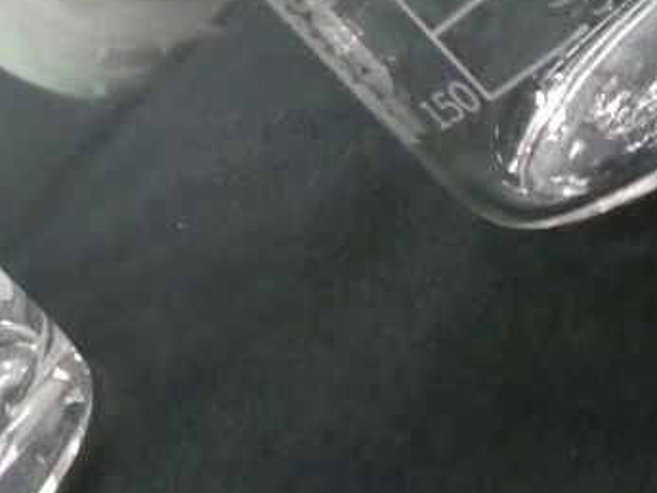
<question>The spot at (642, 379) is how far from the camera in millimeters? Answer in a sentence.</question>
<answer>Its depth is about 113 mm.</answer>
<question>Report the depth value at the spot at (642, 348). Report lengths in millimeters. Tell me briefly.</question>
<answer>Estimated at 116 mm.</answer>
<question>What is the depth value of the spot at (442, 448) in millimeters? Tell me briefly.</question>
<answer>Close to 122 mm.</answer>
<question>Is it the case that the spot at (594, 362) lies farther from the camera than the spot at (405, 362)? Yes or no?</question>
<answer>No</answer>
